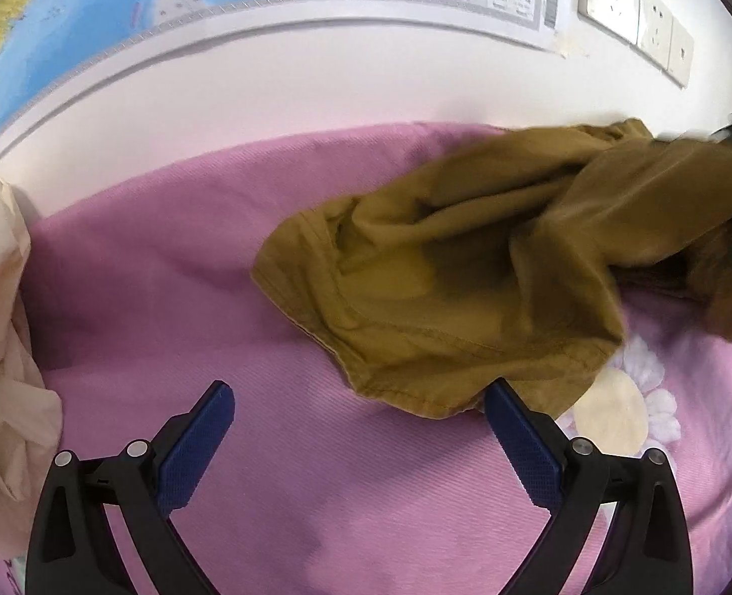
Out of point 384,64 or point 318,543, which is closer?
point 318,543

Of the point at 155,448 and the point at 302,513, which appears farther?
the point at 302,513

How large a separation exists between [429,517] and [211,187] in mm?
217

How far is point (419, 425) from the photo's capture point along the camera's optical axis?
0.129 meters

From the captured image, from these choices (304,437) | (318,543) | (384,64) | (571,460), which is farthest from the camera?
(384,64)

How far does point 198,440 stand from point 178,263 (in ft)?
0.487

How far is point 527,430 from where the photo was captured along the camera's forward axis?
76 millimetres

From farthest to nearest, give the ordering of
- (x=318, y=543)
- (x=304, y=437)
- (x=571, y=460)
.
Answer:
(x=304, y=437) > (x=318, y=543) > (x=571, y=460)

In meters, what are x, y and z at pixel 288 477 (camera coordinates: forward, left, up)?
(0.113, 0.033, -0.076)

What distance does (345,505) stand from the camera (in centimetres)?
10.6

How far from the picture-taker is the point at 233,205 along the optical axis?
0.599ft

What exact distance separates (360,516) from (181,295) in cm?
17.2

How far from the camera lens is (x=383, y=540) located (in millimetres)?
96

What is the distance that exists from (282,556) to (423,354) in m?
0.113

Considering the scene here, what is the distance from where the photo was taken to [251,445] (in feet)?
0.398

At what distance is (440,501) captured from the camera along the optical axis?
106mm

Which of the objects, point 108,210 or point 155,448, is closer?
point 155,448

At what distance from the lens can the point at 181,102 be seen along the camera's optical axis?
138mm

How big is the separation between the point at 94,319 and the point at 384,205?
0.772 ft

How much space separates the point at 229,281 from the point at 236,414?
9.1 centimetres

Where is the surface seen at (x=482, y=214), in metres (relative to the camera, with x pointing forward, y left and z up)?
(0.156, -0.063, 0.045)

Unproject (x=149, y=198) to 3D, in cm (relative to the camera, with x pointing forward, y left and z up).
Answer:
(16.4, 14.6, 6.7)

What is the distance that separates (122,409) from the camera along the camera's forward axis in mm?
128
